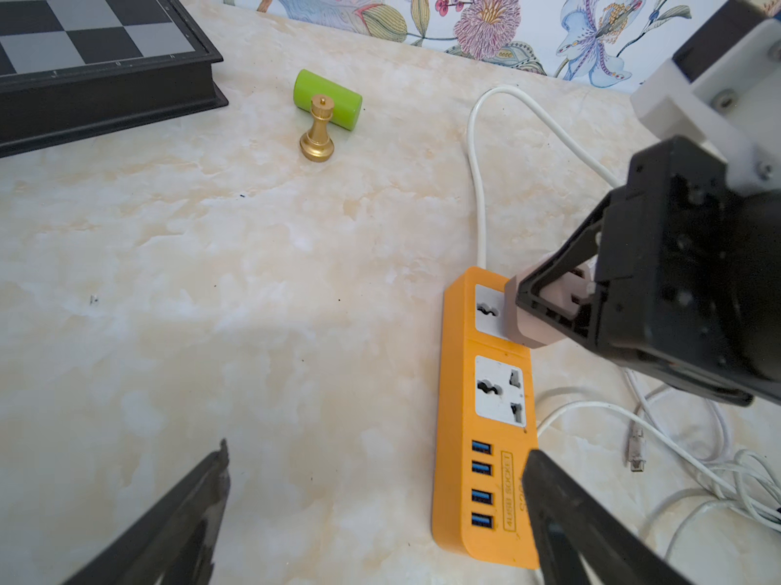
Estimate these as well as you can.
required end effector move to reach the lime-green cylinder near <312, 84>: Left by 57 millimetres, then up by 105 millimetres, then forward by 265 millimetres.
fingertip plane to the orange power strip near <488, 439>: 60 millimetres.
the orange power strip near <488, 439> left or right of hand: Right.
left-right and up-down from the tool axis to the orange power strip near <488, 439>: Right by 59 millimetres, then down by 61 millimetres.
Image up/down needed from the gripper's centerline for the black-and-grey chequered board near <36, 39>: Up.
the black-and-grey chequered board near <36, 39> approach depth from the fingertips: 200 millimetres.
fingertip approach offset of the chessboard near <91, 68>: 194 millimetres.
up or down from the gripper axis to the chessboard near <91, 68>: Up.
